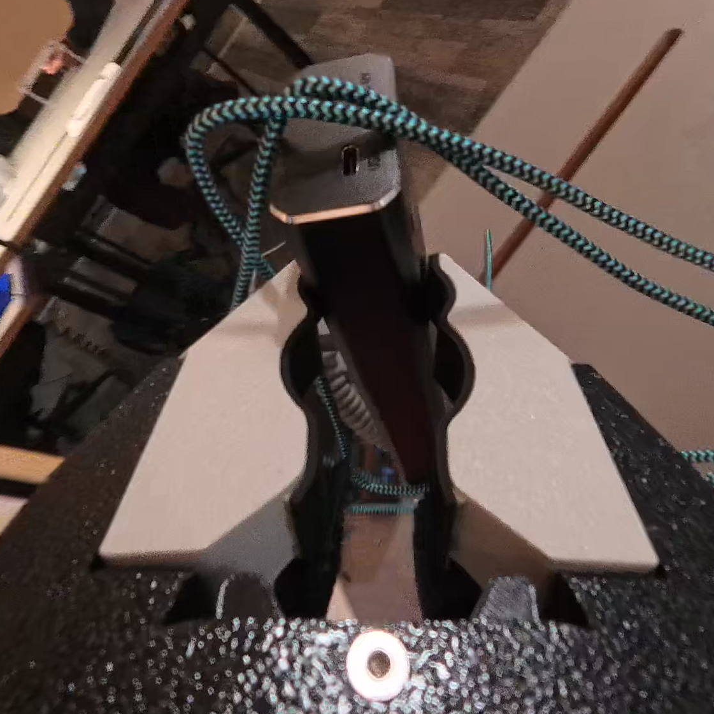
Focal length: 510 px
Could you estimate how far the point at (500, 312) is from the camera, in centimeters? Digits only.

10.6

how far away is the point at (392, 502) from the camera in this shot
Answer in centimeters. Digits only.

52.1

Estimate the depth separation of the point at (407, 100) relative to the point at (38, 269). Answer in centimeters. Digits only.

29.0

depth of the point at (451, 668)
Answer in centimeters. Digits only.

5.2

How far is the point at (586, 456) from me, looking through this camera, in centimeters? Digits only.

7.7

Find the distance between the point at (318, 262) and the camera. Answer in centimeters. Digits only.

10.4

